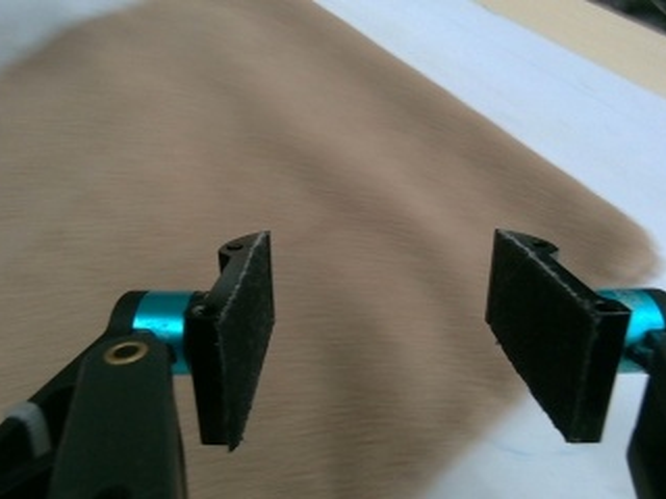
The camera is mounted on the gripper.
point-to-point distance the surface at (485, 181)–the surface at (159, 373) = 19 cm
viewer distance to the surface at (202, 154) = 25 cm
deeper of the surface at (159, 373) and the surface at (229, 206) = The surface at (229, 206)
